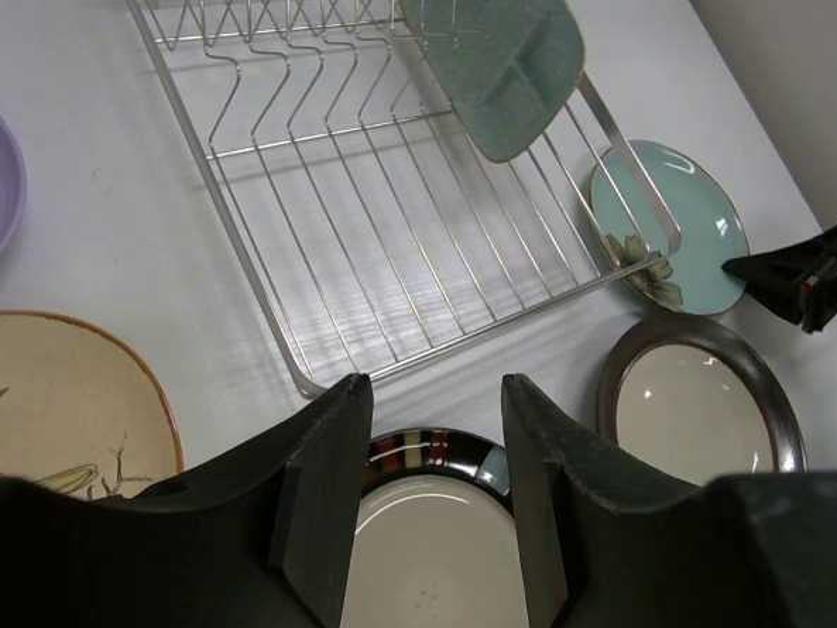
1. Of left or right, which half of the picture lacks the part of the lavender plate at pixel column 10, row 155? Return JSON.
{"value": "right"}
2. Of two statements, 'the lavender plate at pixel column 10, row 155 is left of the centre' and 'the lavender plate at pixel column 10, row 155 is right of the centre', which is true, the second or the first? Return JSON.
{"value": "the first"}
3. Which direction, right or left, would you tug the tan plate at pixel column 86, row 417 to get it nearer the middle of the image? Return JSON.
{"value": "right"}
